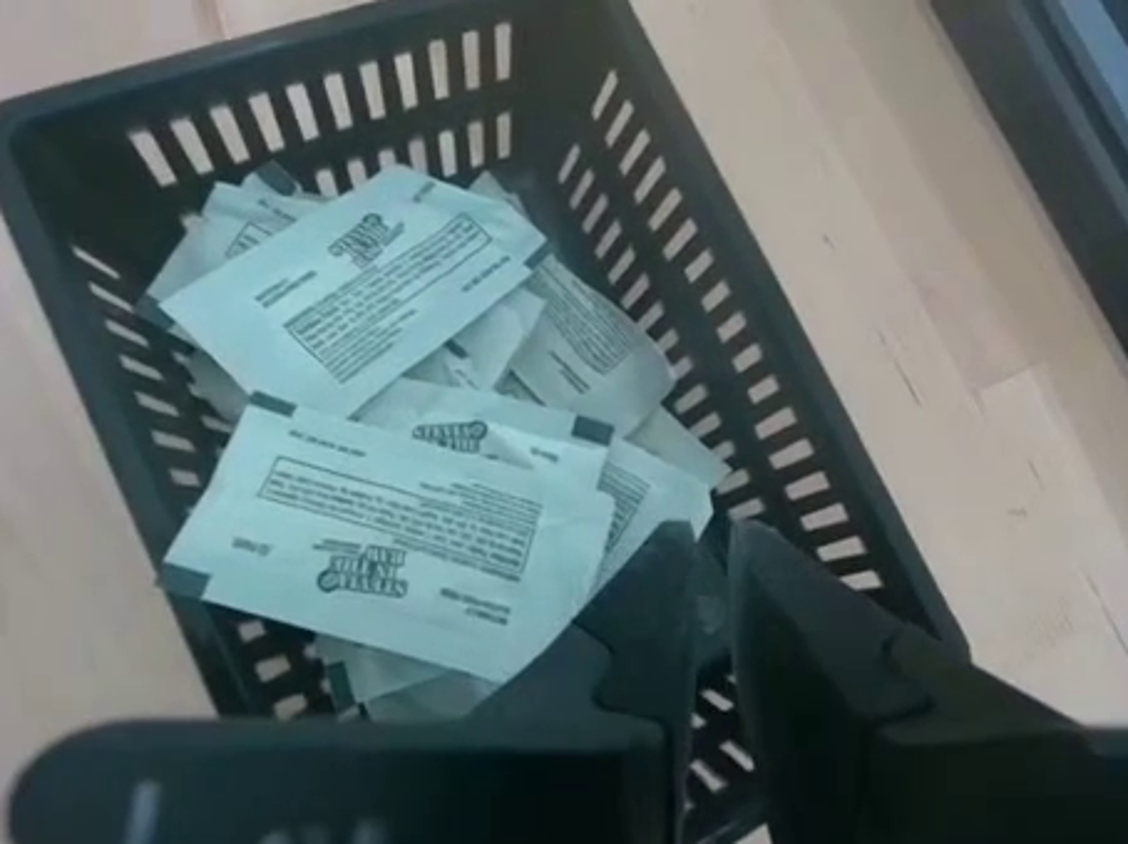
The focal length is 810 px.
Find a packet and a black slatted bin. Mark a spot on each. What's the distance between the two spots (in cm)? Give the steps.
Packet: pixel (406, 547), depth ≈ 13.4 cm
Black slatted bin: pixel (455, 88), depth ≈ 16.5 cm
Gap across the image ≈ 9.0 cm
Depth gap = 16.5 − 13.4 = 3.1 cm
Straight-line distance = √(gap across the image² + depth gap²) = √(9.0² + 3.1²) = 9.5 cm
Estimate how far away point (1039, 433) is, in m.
0.217
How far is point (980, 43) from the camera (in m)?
0.232
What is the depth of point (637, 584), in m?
0.085
